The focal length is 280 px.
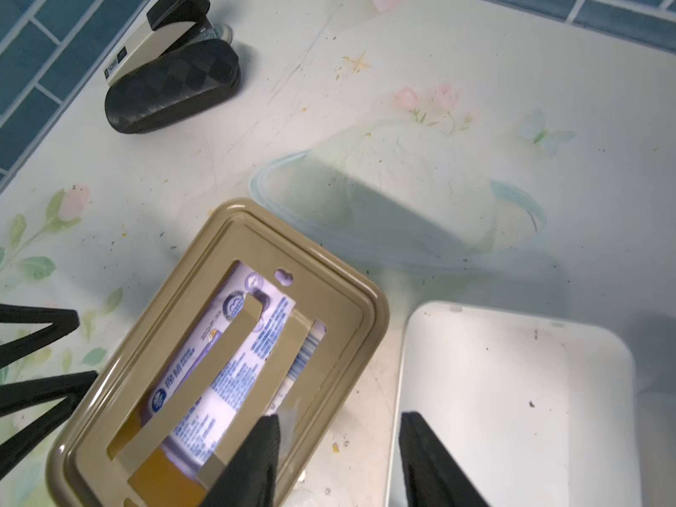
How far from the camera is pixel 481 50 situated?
12.08 inches

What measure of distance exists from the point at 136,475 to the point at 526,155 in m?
0.37

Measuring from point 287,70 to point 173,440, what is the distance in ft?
1.16

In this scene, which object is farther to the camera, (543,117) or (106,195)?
(106,195)

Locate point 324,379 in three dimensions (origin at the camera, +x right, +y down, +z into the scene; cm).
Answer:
(-0.8, 6.5, 15.7)

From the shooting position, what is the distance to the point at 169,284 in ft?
0.58

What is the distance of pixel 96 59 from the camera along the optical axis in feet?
1.45

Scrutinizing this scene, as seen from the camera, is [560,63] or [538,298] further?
[560,63]

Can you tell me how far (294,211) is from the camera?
29.0 cm

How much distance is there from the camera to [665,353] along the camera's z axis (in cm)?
20.9

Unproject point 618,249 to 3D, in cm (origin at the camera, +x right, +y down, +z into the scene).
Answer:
(22.5, -0.3, 23.4)

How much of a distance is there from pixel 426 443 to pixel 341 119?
29.8cm

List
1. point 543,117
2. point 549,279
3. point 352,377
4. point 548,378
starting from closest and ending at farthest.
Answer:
point 352,377 → point 548,378 → point 549,279 → point 543,117

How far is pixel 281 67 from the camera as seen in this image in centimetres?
34.3

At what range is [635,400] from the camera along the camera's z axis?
20.4cm

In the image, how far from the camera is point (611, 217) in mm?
242

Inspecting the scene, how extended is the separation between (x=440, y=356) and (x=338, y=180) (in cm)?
17.9

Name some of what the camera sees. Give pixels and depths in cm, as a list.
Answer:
- purple-and-white tissue paper pack [224,385]: 17.0 cm
- white box [515,395]: 21.5 cm
